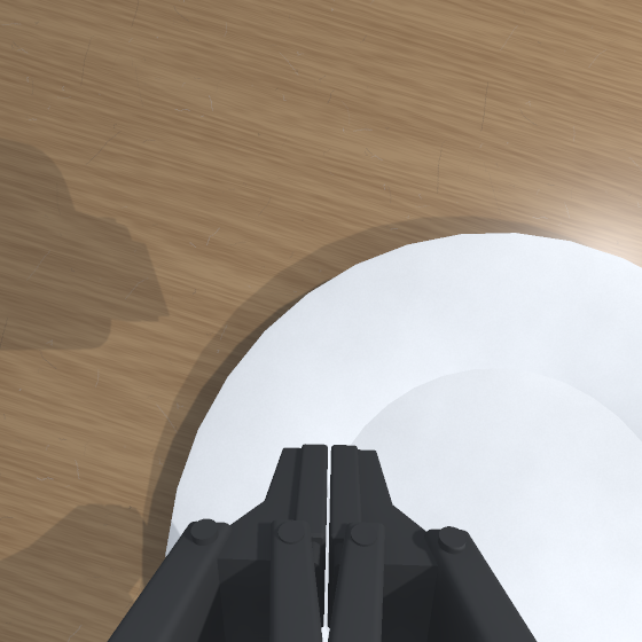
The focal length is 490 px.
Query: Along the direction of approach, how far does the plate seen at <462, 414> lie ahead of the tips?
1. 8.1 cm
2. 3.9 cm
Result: 1
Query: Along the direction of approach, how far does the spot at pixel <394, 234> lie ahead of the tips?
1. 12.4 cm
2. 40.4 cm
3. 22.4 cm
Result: 1
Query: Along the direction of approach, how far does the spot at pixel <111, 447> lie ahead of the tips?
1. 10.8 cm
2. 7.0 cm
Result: 2
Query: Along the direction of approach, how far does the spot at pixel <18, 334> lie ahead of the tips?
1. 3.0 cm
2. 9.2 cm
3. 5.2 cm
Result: 2
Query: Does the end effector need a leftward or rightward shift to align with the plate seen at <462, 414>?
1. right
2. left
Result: 1
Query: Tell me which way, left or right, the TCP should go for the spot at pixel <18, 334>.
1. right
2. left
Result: 2
